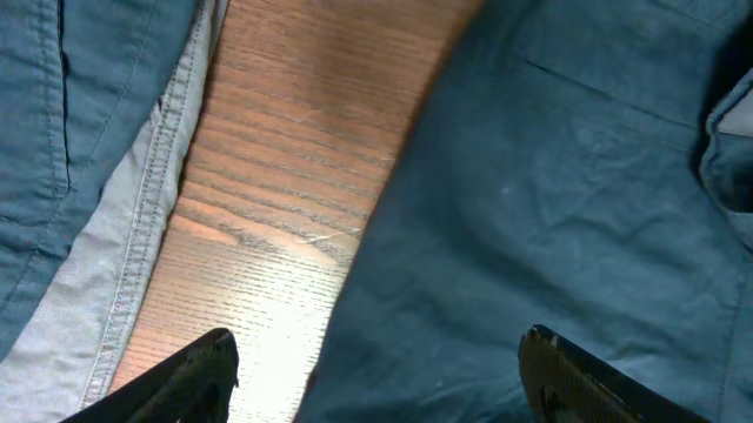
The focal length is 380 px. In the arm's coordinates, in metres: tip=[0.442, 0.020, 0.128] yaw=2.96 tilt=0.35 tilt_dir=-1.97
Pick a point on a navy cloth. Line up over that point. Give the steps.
Navy cloth: pixel (560, 222)
Where the gripper would land: (360, 242)
Error right in the picture: about 0.125 m
Error up in the picture: about 0.012 m
Picture right, in the arm's axes = (cos(yaw), sin(yaw)) = (cos(2.96), sin(2.96)) = (-0.984, 0.181)
Picture up, in the arm's axes = (-sin(yaw), cos(yaw)) = (-0.181, -0.984)
Move = error right * picture right + error up * picture up = 0.125 * (-0.984, 0.181) + 0.012 * (-0.181, -0.984) = (-0.125, 0.011) m
Target = tip + move = (0.442, 0.020) + (-0.125, 0.011) = (0.317, 0.031) m
Distance to move = sqrt((-0.125)^2 + 0.011^2) = 0.125 m
Lined up before moving (within 0.02 m)? 0.125 >= 0.02, so no
